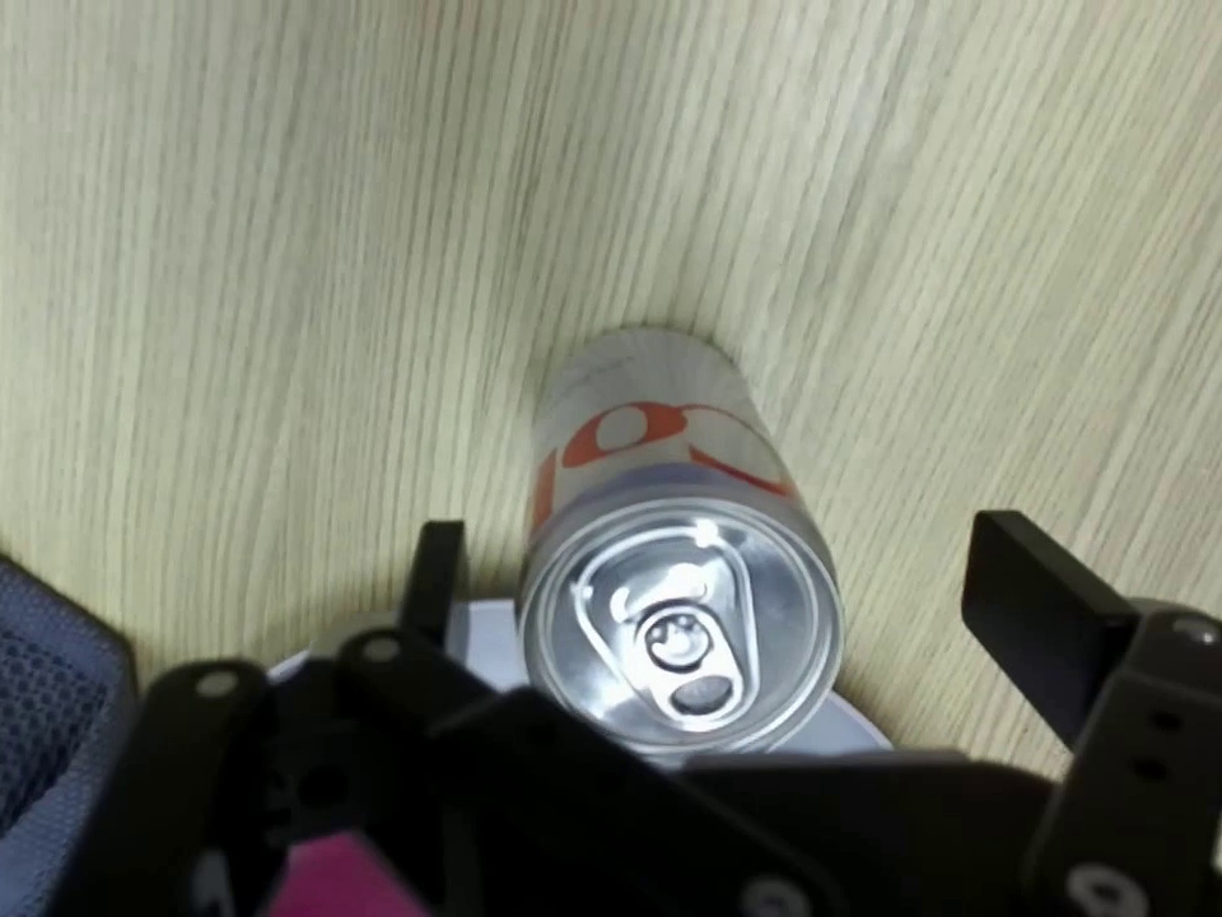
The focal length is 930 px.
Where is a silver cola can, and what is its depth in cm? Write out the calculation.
Pixel: (679, 600)
Endpoints: (524, 564), (813, 523)
Apparent size = sqrt((813 - 524)^2 + (564 - 523)^2) = 292 px
Actual size ≈ 4.9 cm
Depth = focal length * actual size / apparent size = 930 * 4.9 / 292 = 15.6 cm
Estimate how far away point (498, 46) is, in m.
0.225
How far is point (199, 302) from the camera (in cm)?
25.2
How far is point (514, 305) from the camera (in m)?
0.248
